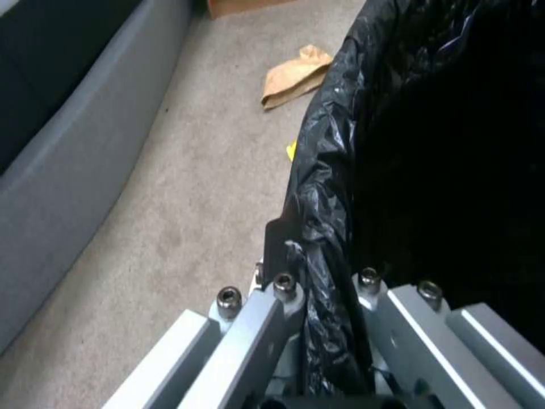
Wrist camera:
I need to know which of the spot at column 183, row 287 and the spot at column 183, row 220 is farther from the camera.
the spot at column 183, row 220

Give the depth of the spot at column 130, row 132 relative to the camera.
0.689 m

Which has more distance from the camera: the spot at column 234, row 163 or the spot at column 181, row 283?
the spot at column 234, row 163

Along the viewing direction, how far away is the spot at column 17, row 391?
0.480 m

How far away from the viewer does the spot at column 100, row 142 sit?
0.590 m

I need the actual distance from the spot at column 234, row 163 to the spot at column 181, row 283, not the on-screen one.
0.236 m

